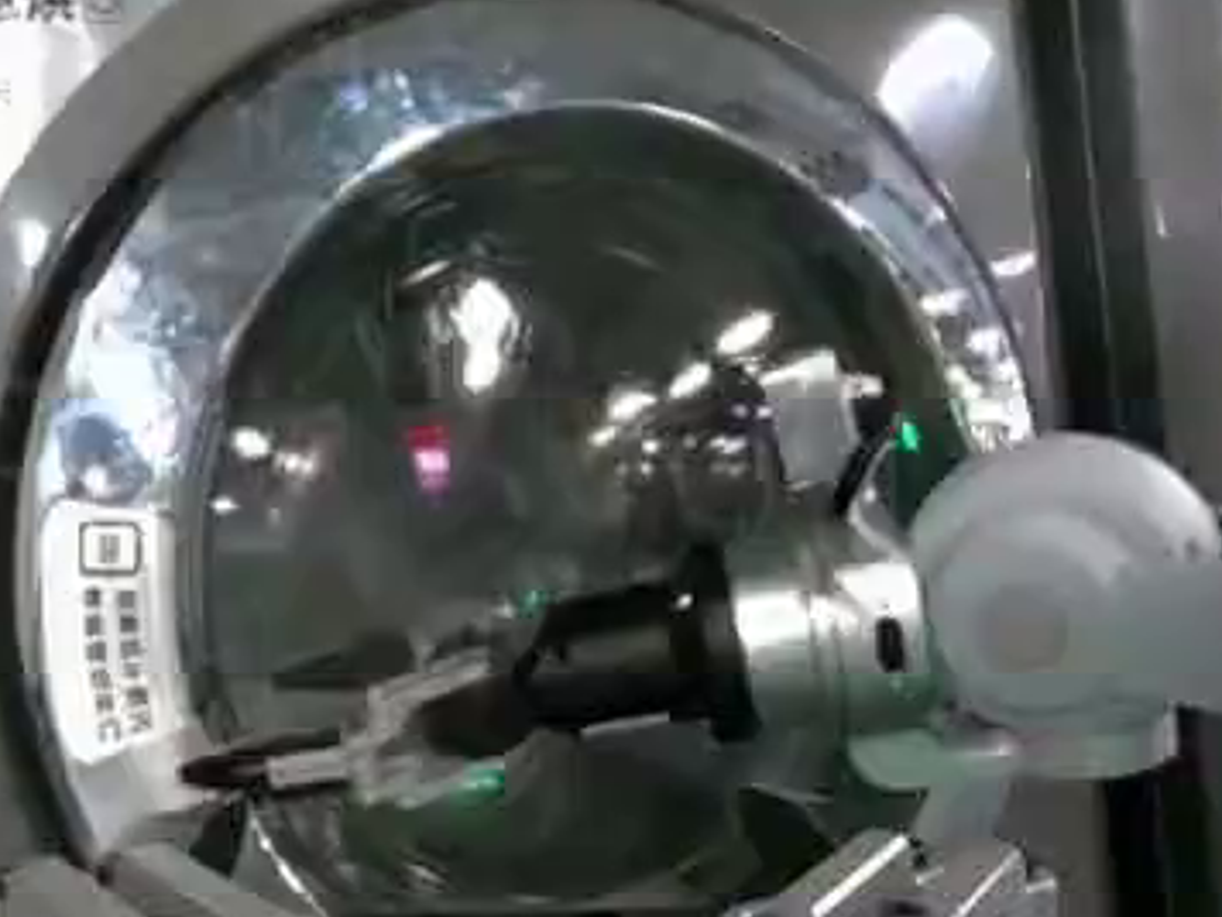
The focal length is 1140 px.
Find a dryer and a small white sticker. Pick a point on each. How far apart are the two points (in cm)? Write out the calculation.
Dryer: at (355, 214), depth ≈ 51.4 cm
Small white sticker: at (101, 547), depth ≈ 46.2 cm
Gap in the image plane ≈ 18.1 cm
Depth gap = 51.4 − 46.2 = 5.2 cm
Distance = √(gap in the image plane² + depth gap²) = √(18.1² + 5.2²) = 18.8 cm
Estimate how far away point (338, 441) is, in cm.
53.4
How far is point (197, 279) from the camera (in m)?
0.481
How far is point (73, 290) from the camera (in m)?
0.469
